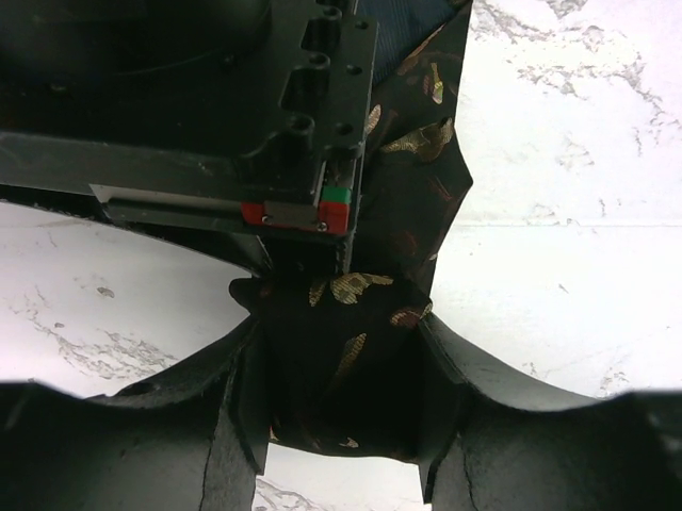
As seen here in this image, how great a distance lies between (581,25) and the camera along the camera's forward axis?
0.477 ft

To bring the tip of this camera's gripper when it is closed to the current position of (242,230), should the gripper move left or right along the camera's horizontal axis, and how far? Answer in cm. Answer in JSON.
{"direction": "left", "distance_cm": 1.9}

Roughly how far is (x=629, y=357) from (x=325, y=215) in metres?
0.170

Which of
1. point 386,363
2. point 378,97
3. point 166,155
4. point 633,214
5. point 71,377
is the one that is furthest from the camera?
point 71,377

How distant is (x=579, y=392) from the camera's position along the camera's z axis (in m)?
0.184

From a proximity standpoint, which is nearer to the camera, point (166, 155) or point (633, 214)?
point (166, 155)

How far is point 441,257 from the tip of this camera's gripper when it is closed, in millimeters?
48

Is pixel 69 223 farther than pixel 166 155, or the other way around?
pixel 69 223

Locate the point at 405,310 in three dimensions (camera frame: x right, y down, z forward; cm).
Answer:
(1.6, 1.5, 11.7)

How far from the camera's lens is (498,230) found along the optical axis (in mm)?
165

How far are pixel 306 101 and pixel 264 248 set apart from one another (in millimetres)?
54

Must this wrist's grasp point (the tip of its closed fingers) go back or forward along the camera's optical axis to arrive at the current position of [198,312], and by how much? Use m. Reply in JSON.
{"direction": "forward", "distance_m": 0.028}

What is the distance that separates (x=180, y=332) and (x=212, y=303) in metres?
0.020

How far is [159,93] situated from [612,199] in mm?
163

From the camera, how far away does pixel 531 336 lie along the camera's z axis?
177mm

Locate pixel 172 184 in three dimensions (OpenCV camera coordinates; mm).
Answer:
(-30, -12, 71)

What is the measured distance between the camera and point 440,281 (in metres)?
0.171

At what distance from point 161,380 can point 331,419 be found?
0.189ft

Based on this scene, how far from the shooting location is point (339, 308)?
11.4cm

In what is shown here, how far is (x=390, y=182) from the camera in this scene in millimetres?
142

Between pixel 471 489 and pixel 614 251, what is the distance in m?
0.136

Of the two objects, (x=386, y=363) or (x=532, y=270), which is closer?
(x=386, y=363)

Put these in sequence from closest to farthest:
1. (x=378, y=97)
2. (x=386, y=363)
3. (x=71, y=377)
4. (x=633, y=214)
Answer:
(x=386, y=363) → (x=378, y=97) → (x=633, y=214) → (x=71, y=377)

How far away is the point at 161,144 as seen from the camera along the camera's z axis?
0.065 metres

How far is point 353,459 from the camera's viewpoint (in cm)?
19.5

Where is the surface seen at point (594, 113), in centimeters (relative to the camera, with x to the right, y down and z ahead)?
(9.1, -5.3, 15.3)

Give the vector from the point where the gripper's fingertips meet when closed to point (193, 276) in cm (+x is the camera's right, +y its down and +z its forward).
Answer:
(-6.2, -1.1, 2.4)
